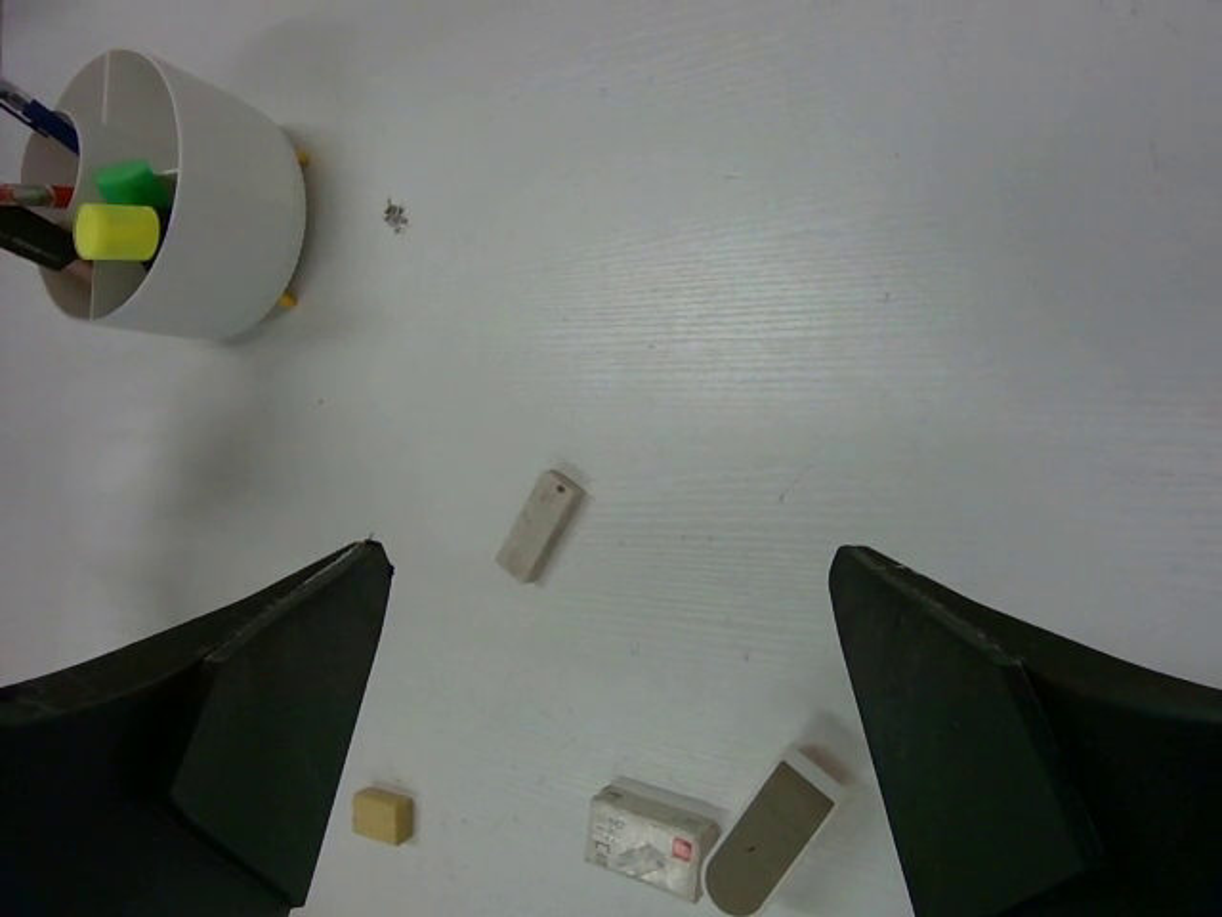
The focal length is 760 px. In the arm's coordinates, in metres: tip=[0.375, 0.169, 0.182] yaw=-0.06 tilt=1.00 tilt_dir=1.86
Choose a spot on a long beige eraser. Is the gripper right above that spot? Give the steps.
Long beige eraser: pixel (537, 524)
Spot straight below the gripper: (819, 527)
Error right in the image: about -0.129 m
Error up in the image: about 0.000 m
Image right, in the arm's axes = (cos(yaw), sin(yaw)) = (cos(-0.06), sin(-0.06)) = (0.998, -0.060)
Image up, in the arm's axes = (-sin(yaw), cos(yaw)) = (0.060, 0.998)
Move = error right * image right + error up * image up = -0.129 * (0.998, -0.060) + 0.000 * (0.060, 0.998) = (-0.129, 0.008) m
Target = tip + move = (0.375, 0.169) + (-0.129, 0.008) = (0.246, 0.177) m
Distance to move = sqrt((-0.129)^2 + 0.008^2) = 0.129 m
Lined up (within 0.02 m)? 0.129 >= 0.02, so no
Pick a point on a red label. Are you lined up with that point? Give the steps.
Red label: pixel (682, 849)
Spot straight below the gripper: (819, 527)
Error right in the image: about -0.055 m
Error up in the image: about -0.135 m
Image right, in the arm's axes = (cos(yaw), sin(yaw)) = (cos(-0.06), sin(-0.06)) = (0.998, -0.060)
Image up, in the arm's axes = (-sin(yaw), cos(yaw)) = (0.060, 0.998)
Move = error right * image right + error up * image up = -0.055 * (0.998, -0.060) + (-0.135) * (0.060, 0.998) = (-0.063, -0.131) m
Target = tip + move = (0.375, 0.169) + (-0.063, -0.131) = (0.312, 0.038) m
Distance to move = sqrt((-0.063)^2 + (-0.131)^2) = 0.145 m
Lined up (within 0.02 m)? 0.145 >= 0.02, so no
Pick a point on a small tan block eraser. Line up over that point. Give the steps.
Small tan block eraser: pixel (382, 816)
Spot straight below the gripper: (819, 527)
Error right in the image: about -0.231 m
Error up in the image: about -0.158 m
Image right, in the arm's axes = (cos(yaw), sin(yaw)) = (cos(-0.06), sin(-0.06)) = (0.998, -0.060)
Image up, in the arm's axes = (-sin(yaw), cos(yaw)) = (0.060, 0.998)
Move = error right * image right + error up * image up = -0.231 * (0.998, -0.060) + (-0.158) * (0.060, 0.998) = (-0.240, -0.144) m
Target = tip + move = (0.375, 0.169) + (-0.240, -0.144) = (0.135, 0.025) m
Distance to move = sqrt((-0.240)^2 + (-0.144)^2) = 0.280 m
Already lined up (within 0.02 m)? 0.280 >= 0.02, so no
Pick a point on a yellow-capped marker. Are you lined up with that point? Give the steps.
Yellow-capped marker: pixel (115, 232)
Spot straight below the gripper: (819, 527)
Error right in the image: about -0.296 m
Error up in the image: about 0.138 m
Image right, in the arm's axes = (cos(yaw), sin(yaw)) = (cos(-0.06), sin(-0.06)) = (0.998, -0.060)
Image up, in the arm's axes = (-sin(yaw), cos(yaw)) = (0.060, 0.998)
Move = error right * image right + error up * image up = -0.296 * (0.998, -0.060) + 0.138 * (0.060, 0.998) = (-0.287, 0.155) m
Target = tip + move = (0.375, 0.169) + (-0.287, 0.155) = (0.088, 0.324) m
Distance to move = sqrt((-0.287)^2 + 0.155^2) = 0.326 m
Lined up (within 0.02 m)? 0.326 >= 0.02, so no
